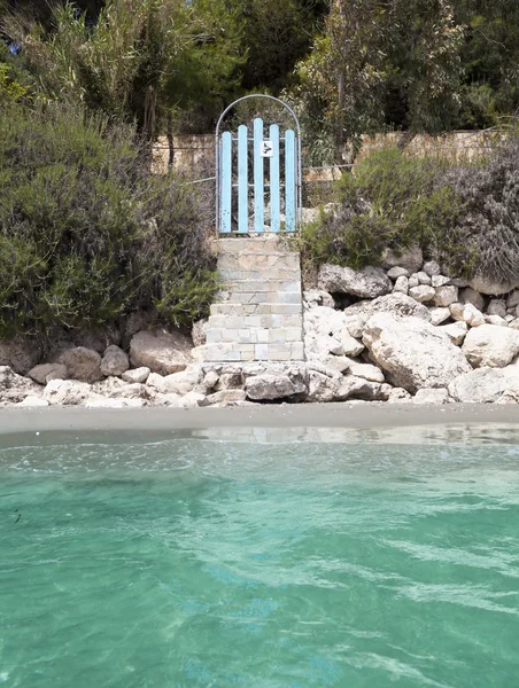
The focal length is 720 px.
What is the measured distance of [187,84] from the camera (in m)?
14.8

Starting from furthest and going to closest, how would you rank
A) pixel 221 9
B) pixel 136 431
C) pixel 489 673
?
1. pixel 221 9
2. pixel 136 431
3. pixel 489 673

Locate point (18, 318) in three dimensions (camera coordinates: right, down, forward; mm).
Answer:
(-2812, -302, 8422)

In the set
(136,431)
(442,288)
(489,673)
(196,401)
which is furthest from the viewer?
(442,288)

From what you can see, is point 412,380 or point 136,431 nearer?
point 136,431

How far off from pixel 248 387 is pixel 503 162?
5157 millimetres

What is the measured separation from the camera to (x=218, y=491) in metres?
4.04

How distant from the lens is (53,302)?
8.41 metres

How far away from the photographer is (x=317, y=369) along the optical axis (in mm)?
7770

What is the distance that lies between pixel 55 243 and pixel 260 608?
689 centimetres

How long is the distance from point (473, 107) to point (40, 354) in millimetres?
11132

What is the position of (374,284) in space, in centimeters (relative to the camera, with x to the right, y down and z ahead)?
(150, -77, 935)

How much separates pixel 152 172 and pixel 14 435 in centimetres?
584

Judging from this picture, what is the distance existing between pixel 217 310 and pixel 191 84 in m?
7.76

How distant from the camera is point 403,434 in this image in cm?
583

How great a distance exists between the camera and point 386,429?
6062 mm

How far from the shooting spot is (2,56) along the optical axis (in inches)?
583

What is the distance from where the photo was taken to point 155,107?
12.3m

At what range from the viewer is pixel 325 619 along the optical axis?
2.46 m

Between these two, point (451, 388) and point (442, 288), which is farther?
point (442, 288)

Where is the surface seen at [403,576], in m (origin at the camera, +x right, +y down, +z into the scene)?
(0.56, 0.91, 2.82)

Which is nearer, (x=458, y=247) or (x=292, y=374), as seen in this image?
(x=292, y=374)

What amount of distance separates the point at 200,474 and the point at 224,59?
12777 millimetres
